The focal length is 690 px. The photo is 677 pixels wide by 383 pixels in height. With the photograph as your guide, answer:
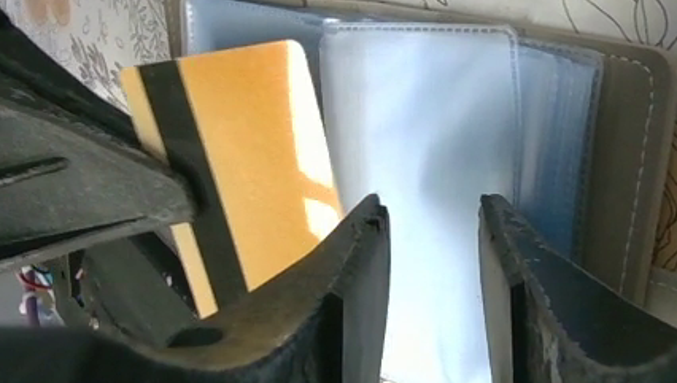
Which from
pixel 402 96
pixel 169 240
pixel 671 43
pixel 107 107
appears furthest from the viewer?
pixel 169 240

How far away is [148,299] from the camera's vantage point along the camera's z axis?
348 millimetres

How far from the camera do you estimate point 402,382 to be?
0.18m

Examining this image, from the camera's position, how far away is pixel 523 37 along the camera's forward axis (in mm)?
135

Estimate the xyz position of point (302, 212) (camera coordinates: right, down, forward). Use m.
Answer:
(-0.009, 0.005, 0.184)

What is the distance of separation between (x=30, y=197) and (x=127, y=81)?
44 millimetres

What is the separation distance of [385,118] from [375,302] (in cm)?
5.1

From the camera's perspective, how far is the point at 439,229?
15.5cm

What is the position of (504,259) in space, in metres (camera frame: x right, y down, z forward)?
(0.026, 0.011, 0.105)

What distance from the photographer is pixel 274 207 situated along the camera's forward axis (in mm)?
186

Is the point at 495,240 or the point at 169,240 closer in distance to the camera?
the point at 495,240

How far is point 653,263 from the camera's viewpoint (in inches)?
4.96

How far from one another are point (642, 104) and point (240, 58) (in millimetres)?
97

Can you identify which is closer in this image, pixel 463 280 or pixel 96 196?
pixel 463 280

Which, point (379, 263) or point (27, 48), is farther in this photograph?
point (27, 48)

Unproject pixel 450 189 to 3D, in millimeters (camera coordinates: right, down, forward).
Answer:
(25, 0, 150)

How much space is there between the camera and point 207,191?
0.19 meters

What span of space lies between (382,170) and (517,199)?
0.116ft

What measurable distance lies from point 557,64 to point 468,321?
6.3cm

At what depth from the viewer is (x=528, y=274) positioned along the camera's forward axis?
3.75 inches

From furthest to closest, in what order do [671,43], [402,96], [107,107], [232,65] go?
[107,107] → [232,65] → [402,96] → [671,43]

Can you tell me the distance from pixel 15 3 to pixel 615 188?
0.40 m

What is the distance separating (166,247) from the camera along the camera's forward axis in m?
0.33
